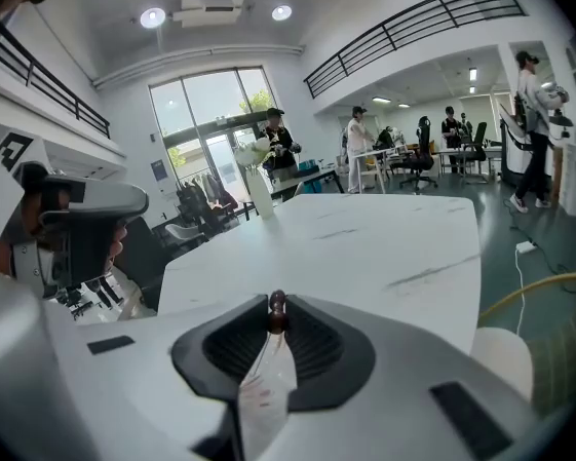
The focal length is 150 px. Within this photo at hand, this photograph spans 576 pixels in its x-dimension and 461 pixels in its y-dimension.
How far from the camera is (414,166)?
6.878 ft

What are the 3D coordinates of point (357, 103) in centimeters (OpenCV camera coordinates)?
(250.9, -434.2, 416.1)

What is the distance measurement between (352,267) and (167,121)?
5.026 metres

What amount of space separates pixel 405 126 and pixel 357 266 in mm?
7845

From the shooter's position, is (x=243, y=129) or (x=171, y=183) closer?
(x=171, y=183)

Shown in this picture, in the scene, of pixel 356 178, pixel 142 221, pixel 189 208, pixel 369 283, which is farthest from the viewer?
pixel 189 208

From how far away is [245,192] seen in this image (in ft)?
14.511

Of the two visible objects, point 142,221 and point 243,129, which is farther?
point 243,129

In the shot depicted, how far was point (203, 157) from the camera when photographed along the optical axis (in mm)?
3548

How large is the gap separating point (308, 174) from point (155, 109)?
14.763 feet

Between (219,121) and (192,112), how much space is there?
2.654ft

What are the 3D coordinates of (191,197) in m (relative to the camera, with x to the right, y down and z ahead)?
(-1.515, -0.507, 2.130)

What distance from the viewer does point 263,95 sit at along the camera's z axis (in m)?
3.944

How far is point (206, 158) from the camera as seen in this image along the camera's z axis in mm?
3599

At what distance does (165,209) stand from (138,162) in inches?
54.76

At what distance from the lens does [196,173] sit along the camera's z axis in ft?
11.535

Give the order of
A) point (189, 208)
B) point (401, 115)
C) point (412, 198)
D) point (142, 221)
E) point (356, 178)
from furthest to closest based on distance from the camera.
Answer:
point (401, 115) > point (189, 208) > point (356, 178) > point (142, 221) > point (412, 198)

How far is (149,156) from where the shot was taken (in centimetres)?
264.6

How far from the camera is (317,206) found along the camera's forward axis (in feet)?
1.903

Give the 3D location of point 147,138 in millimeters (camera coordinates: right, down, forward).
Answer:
(-3396, -2221, 2509)

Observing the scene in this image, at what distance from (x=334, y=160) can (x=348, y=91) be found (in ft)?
7.875

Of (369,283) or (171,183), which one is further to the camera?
(171,183)

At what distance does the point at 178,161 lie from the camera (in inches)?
126.08
